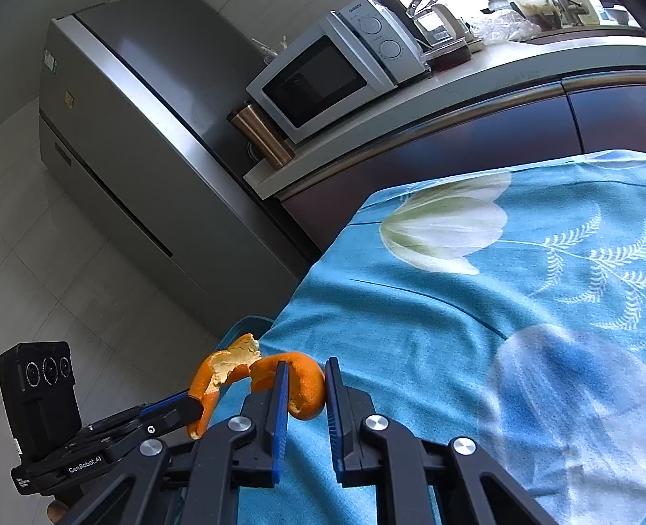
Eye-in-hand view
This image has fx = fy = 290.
From the camera's point of view, is pixel (x=490, y=111) more than 300 mm away?
Answer: yes
From the camera's point of view, is pixel (x=92, y=474) more than 200 mm away?
Answer: no
From the camera's point of view, is pixel (x=493, y=295) more than 100 mm away?
Answer: yes
From the camera's point of view, is pixel (x=185, y=225) more than 1200 mm away?
Answer: no
From the camera's point of view, is pixel (x=515, y=223) more than 100 mm away?
Answer: yes
From the camera's point of view, is pixel (x=247, y=425) more than 30 mm away?
Answer: yes
What distance is pixel (x=310, y=272) from the camera at? A rough figure will do.
Answer: 340 mm
